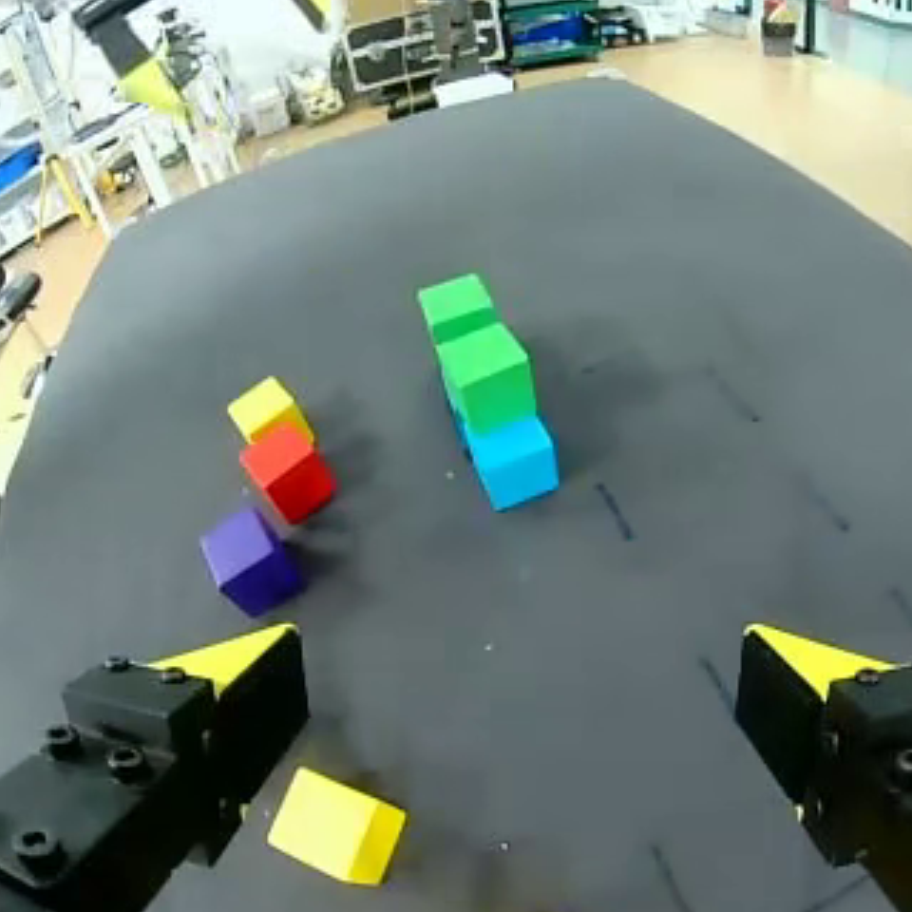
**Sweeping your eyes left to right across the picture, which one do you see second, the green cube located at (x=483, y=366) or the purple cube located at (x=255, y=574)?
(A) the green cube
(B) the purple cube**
(A) the green cube

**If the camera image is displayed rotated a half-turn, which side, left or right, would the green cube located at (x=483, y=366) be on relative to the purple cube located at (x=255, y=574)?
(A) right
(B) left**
(B) left

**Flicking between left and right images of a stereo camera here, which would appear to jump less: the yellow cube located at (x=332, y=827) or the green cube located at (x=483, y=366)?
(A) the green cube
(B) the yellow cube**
(A) the green cube

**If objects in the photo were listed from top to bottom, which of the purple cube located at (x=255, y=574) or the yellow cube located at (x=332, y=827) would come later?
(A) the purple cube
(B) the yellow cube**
(B) the yellow cube

